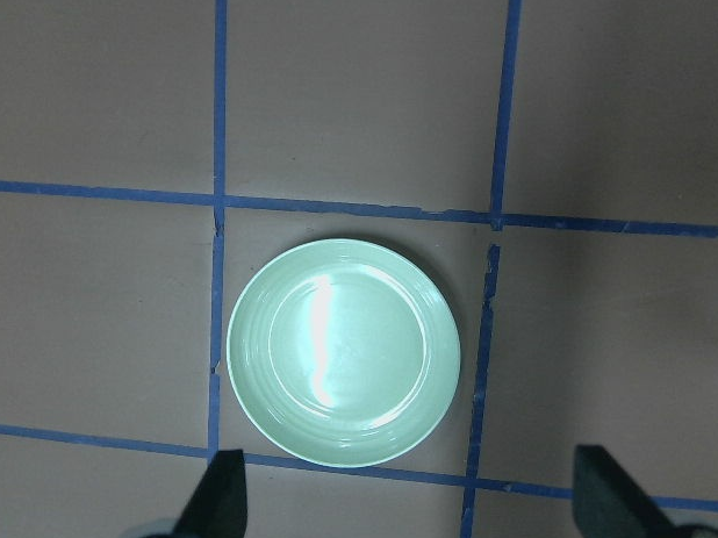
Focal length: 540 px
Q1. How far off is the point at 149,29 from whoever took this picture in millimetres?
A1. Seen from the camera, the point at 149,29 lies at a depth of 464 millimetres.

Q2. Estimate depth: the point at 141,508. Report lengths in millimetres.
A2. From where the picture was taken, the point at 141,508 is about 537 millimetres away.

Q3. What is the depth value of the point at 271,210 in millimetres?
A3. The point at 271,210 appears at a camera distance of 477 millimetres.

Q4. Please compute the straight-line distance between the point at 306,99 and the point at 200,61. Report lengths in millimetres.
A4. The vector from the point at 306,99 to the point at 200,61 has a length of 98 millimetres.

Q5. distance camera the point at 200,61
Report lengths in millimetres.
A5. From the lens, the point at 200,61 is about 463 millimetres away.

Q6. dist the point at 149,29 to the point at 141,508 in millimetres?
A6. The estimated distance from the point at 141,508 to the point at 149,29 is 452 millimetres.

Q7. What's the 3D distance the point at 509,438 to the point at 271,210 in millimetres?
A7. Measured in 3D, the distance from the point at 509,438 to the point at 271,210 is 296 millimetres.

